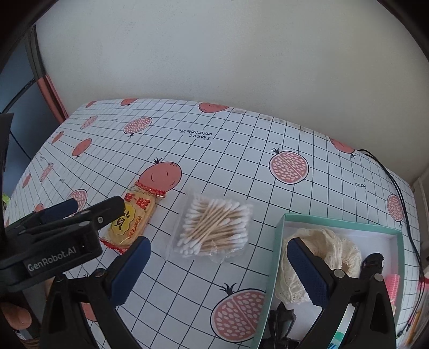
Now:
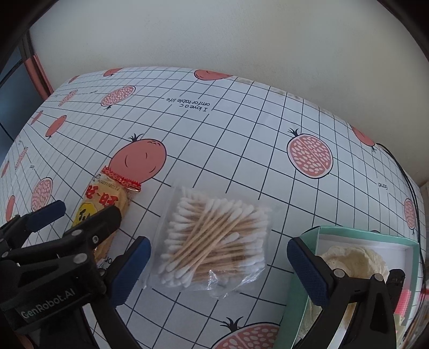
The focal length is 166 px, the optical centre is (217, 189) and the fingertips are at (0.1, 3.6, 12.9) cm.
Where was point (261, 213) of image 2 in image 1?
[244, 207]
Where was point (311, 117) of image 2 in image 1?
[292, 136]
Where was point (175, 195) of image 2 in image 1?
[188, 199]
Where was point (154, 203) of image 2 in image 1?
[174, 205]
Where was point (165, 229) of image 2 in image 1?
[183, 220]
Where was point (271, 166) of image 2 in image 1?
[256, 178]
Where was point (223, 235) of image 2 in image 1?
[220, 220]
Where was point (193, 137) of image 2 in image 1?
[200, 159]
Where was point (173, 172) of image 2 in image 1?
[187, 184]
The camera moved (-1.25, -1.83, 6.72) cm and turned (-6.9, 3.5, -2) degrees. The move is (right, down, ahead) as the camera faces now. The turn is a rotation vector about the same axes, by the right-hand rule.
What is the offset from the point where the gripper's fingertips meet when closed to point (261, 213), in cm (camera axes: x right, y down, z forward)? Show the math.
Same point in image 1: (244, 207)
Lens distortion: small
Without the rotation = (244, 207) rotated by (6.9, -3.5, 2) degrees = (233, 188)
Disparity in x = 233 - 261 = -28 px
Pixels from centre = 233 - 217 = 16 px
Depth = (focal length · move right - pixels from centre · move ahead) / disparity = (166 · (-1.25) - 16 · 6.72) / (-28) = (-207.5 - 107.52) / (-28) = -315.02 / (-28) = 11.3 cm
Right of the camera = (x - centre x) · depth / focal length = (261 - 217) · 11.3 / 166 = 3.0 cm
Down from the camera = (y - centre y) · depth / focal length = (213 - 189) · 11.3 / 166 = 1.6 cm
Offset = (right, down, depth) - fingertips = (3.0, 1.6, 11.3) - (0.1, 3.6, 12.9) = (2.9, -2.0, -1.6) cm
If I closed now, would that point be between the fingertips? no
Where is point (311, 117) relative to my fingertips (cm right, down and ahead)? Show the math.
Same point in image 1: (292, 136)
Lens distortion: too large to triangulate
Depth ≈ 19.7 cm
Right of the camera ≈ 13.7 cm
Down from the camera ≈ -10.4 cm
Offset = (right, down, depth) - fingertips = (13.7, -10.4, 19.7) - (0.1, 3.6, 12.9) = (13.6, -14.0, 6.8) cm
If I closed now, would that point be between the fingertips? no
